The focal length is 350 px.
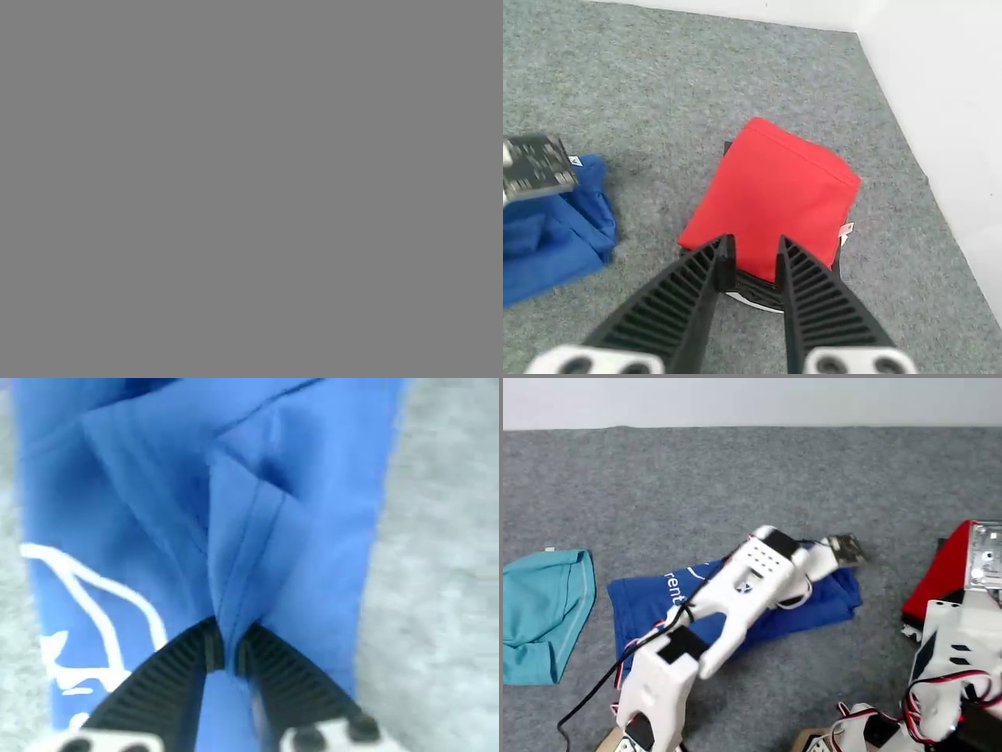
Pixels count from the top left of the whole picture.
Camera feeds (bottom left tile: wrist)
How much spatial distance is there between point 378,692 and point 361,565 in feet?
0.214

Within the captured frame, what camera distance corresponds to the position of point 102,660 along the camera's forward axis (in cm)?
15.1

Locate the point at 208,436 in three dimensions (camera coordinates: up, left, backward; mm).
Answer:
(43, 11, -120)

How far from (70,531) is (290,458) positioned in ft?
0.288

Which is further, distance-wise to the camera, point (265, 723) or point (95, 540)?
point (95, 540)

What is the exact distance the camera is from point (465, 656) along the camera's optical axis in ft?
0.479

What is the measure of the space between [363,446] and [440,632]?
81 mm

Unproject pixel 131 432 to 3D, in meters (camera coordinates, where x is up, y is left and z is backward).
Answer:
(0.045, 0.039, -0.124)

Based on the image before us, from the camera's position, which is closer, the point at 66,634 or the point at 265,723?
the point at 265,723

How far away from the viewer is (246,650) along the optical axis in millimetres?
119

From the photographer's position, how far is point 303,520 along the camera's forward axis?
0.397 feet

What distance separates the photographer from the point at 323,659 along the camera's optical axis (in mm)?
136

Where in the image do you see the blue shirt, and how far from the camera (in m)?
(311, 495), 0.119 m

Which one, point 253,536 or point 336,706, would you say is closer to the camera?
point 336,706

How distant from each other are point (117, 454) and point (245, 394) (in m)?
0.050

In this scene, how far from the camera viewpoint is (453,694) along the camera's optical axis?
0.156 metres

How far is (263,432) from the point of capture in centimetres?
11.7

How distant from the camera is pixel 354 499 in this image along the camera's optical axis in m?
0.118
